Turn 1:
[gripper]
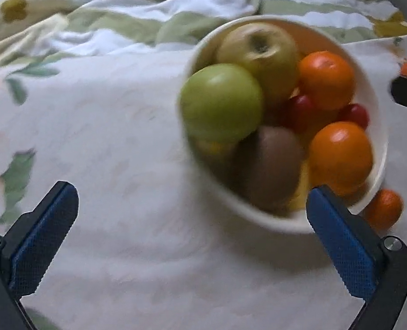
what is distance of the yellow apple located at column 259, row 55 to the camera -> about 18.3 cm
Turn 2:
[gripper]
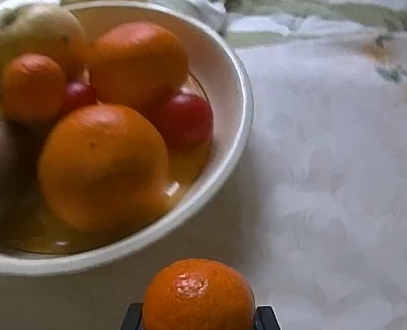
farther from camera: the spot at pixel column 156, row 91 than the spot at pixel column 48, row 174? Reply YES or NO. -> YES
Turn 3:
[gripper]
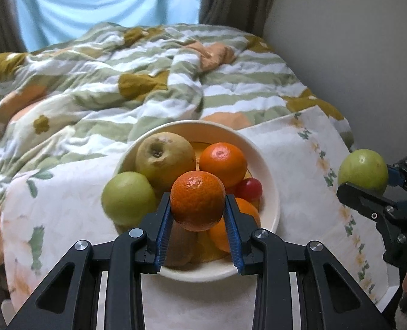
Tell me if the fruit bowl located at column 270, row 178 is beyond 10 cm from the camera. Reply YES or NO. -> YES
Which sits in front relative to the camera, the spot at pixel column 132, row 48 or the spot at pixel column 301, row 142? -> the spot at pixel column 301, row 142
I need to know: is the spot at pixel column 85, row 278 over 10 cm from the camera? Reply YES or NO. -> NO
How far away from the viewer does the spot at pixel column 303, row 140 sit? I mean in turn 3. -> about 30.9 cm
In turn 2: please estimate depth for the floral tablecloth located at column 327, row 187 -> about 20.8 cm
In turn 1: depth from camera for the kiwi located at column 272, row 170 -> about 18.1 cm
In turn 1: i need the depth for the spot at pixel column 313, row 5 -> about 54.4 cm
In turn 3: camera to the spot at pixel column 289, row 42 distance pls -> about 84.3 cm
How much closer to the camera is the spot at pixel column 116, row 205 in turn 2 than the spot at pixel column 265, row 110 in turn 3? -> 37.9 cm
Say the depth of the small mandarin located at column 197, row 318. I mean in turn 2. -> about 9.2 cm
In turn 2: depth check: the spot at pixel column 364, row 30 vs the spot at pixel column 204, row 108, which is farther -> the spot at pixel column 364, row 30
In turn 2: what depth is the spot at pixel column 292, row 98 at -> about 24.8 cm
